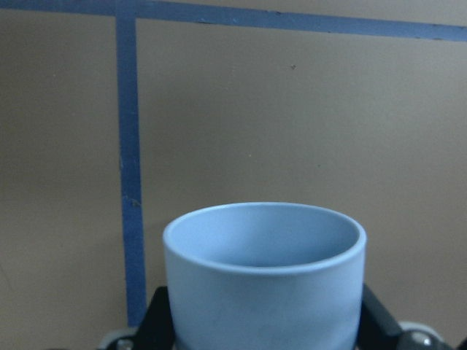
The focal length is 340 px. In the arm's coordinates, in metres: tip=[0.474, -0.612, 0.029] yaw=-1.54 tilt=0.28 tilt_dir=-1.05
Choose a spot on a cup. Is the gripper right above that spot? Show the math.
Cup: at (265, 276)
Where the gripper would land: (260, 297)
Error right in the image: about -0.017 m
Error up in the image: about 0.026 m
Image right, in the arm's axes = (cos(yaw), sin(yaw)) = (cos(-1.54), sin(-1.54)) = (0.031, -1.000)
Image up, in the arm's axes = (-sin(yaw), cos(yaw)) = (1.000, 0.031)
Move = error right * image right + error up * image up = -0.017 * (0.031, -1.000) + 0.026 * (1.000, 0.031) = (0.025, 0.018) m
New position = tip + move = (0.474, -0.612) + (0.025, 0.018) = (0.499, -0.594) m
Distance to move = sqrt(0.025^2 + 0.018^2) = 0.031 m
Lined up (within 0.02 m)? 0.031 >= 0.02, so no
